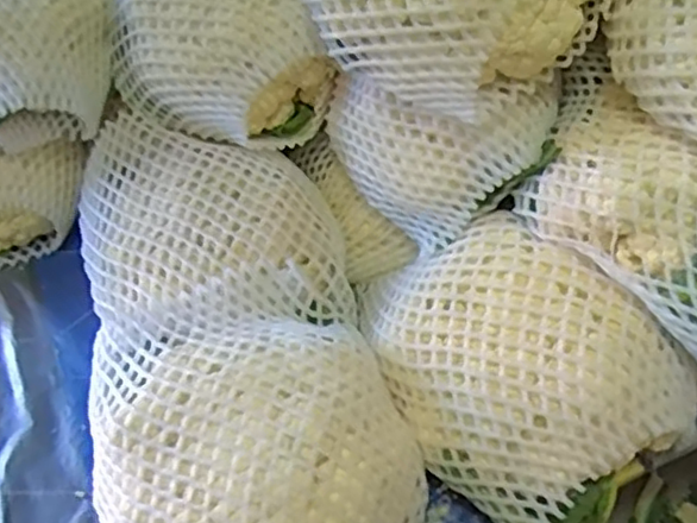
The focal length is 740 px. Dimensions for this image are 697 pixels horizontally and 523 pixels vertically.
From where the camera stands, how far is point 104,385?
0.497 meters

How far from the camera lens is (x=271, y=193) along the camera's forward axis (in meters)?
0.591

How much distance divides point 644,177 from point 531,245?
93 millimetres

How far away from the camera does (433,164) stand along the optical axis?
54.4 centimetres

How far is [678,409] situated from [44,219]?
1.799 ft

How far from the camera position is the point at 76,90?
619mm

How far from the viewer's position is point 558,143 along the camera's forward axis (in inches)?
20.41

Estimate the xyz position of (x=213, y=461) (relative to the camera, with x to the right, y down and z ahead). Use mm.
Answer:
(-79, 117, 443)

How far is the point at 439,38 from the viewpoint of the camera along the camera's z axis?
1.539 ft

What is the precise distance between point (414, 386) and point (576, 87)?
25.9cm

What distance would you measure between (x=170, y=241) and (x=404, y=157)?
0.190m

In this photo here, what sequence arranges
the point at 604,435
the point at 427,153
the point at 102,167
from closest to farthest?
the point at 604,435, the point at 427,153, the point at 102,167

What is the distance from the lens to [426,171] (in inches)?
21.57

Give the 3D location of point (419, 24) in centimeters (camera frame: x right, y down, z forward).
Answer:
(4.5, -15.1, 46.5)

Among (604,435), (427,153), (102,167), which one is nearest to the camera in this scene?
(604,435)

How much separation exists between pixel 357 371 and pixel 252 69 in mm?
257

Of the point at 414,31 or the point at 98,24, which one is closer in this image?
the point at 414,31

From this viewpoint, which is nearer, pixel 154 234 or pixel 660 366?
pixel 660 366

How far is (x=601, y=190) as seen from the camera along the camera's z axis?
1.539 feet

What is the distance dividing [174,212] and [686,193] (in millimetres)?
369

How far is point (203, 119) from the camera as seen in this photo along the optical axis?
0.611m

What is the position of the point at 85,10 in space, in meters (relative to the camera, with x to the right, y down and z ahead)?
(-0.231, -0.220, 0.642)

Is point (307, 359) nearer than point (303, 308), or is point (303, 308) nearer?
point (307, 359)
